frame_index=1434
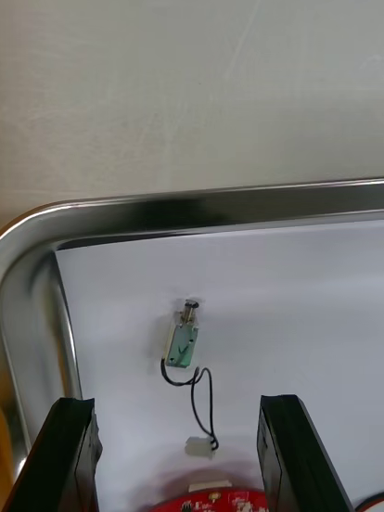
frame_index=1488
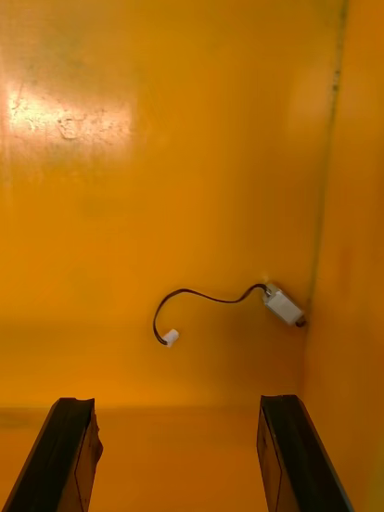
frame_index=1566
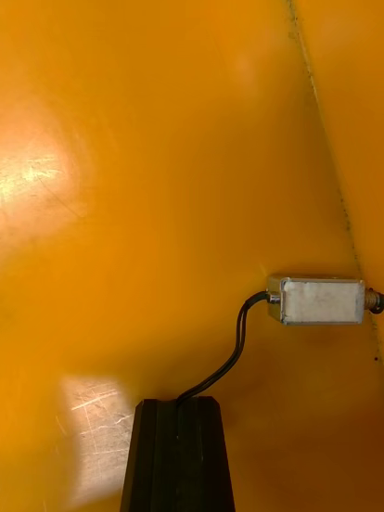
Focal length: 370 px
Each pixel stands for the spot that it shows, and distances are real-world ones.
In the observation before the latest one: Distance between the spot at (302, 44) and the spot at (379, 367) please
5.4 inches

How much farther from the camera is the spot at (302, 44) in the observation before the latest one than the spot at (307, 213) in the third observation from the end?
1.4 inches

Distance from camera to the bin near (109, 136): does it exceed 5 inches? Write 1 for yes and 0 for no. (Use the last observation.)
0

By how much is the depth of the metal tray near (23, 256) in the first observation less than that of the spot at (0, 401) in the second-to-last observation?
3.5 inches

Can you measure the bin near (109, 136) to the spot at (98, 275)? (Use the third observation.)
1.3 inches

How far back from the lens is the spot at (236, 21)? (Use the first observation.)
5.0 inches

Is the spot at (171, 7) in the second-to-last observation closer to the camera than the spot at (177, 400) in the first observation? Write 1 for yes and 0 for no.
1

